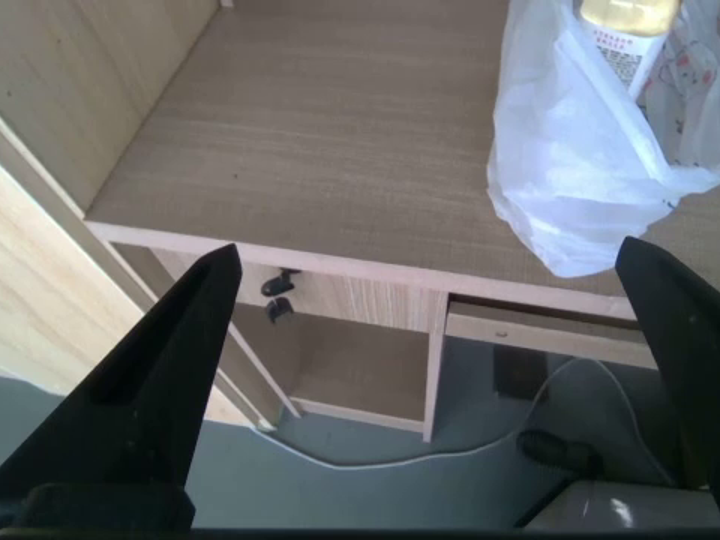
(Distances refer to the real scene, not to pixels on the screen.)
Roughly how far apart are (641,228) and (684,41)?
26.8 cm

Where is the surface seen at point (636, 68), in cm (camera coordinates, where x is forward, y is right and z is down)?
(34.5, 20.2, -14.7)

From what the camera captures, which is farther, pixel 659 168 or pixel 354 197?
pixel 354 197

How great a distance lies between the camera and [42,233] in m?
0.446

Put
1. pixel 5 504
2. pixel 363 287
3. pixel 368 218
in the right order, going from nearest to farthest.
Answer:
pixel 5 504, pixel 368 218, pixel 363 287

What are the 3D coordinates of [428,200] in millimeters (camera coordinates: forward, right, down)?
(426, 60, -61)

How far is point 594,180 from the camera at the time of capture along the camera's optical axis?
29.2 cm

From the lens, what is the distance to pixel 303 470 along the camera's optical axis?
1.007 m

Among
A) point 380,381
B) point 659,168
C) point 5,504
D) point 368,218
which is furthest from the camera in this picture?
point 380,381

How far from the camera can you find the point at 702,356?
0.299 ft

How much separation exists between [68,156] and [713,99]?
55.5 cm

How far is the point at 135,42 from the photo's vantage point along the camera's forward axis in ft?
1.568

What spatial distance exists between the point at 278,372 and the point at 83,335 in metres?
0.324

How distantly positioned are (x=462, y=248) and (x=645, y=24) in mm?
201

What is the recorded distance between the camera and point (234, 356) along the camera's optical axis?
77.8 centimetres

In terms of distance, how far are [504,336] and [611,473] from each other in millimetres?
670

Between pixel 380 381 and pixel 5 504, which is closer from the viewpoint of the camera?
pixel 5 504

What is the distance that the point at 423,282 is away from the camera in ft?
1.326

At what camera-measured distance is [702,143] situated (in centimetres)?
37.7

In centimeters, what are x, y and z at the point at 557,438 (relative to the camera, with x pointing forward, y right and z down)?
(99.0, 41.4, 35.5)

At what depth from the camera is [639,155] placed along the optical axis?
27.5 cm

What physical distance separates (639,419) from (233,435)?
874mm

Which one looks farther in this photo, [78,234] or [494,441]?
[494,441]
